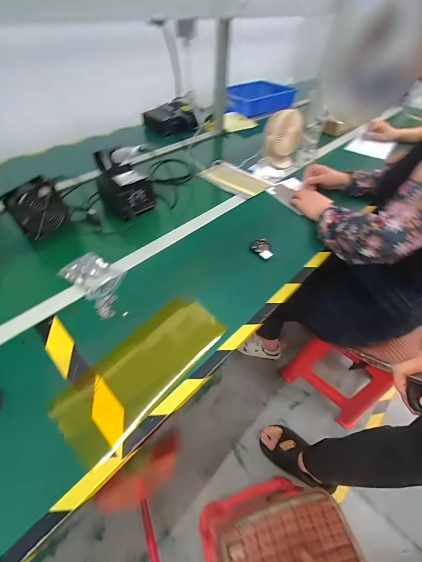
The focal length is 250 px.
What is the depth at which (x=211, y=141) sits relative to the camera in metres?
1.130

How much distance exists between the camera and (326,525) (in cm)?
54.0

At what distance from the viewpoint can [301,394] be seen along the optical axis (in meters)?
1.150

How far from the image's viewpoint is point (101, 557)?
79.4 cm

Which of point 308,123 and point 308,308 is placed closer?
point 308,308

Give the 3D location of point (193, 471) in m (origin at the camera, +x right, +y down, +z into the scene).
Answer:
(-0.065, 0.706, 0.937)

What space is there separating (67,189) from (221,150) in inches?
27.78

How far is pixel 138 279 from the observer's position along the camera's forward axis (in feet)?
1.896

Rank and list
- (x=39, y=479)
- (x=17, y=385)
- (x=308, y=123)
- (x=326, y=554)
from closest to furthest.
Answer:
(x=39, y=479)
(x=17, y=385)
(x=326, y=554)
(x=308, y=123)

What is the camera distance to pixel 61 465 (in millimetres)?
396

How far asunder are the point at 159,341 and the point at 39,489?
50.3 cm

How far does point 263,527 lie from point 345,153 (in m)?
1.352

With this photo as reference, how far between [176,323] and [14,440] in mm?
539

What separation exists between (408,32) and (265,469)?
171.0cm

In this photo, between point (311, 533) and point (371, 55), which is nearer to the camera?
point (311, 533)

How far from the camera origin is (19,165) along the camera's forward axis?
3.101 feet

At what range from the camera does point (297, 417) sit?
3.577 ft

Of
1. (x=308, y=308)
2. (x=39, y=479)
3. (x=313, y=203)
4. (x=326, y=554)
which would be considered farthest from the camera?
(x=308, y=308)

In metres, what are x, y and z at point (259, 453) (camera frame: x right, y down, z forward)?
(0.192, 0.677, 0.991)

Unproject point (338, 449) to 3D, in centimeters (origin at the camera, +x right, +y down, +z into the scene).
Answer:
(36.8, 48.7, 73.0)

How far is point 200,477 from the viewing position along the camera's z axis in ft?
3.112

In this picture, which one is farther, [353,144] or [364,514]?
[353,144]

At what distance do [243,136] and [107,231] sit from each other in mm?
913
